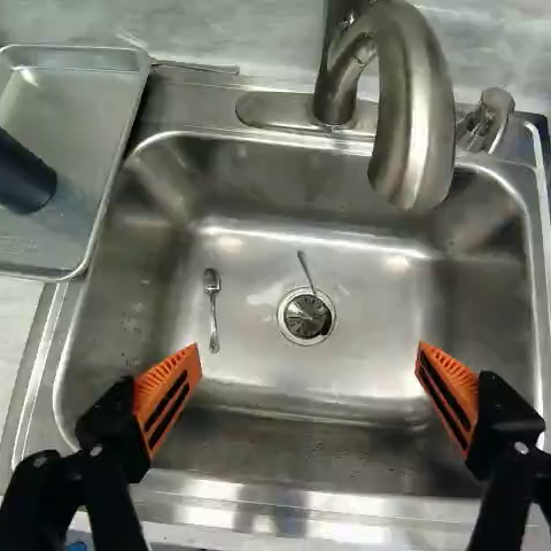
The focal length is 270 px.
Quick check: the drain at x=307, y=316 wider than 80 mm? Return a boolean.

True

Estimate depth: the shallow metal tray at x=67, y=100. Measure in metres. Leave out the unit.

0.369

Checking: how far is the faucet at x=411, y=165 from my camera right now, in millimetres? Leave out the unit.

155

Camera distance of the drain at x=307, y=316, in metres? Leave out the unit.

0.533

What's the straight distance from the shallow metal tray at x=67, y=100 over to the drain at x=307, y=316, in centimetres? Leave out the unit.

48.6

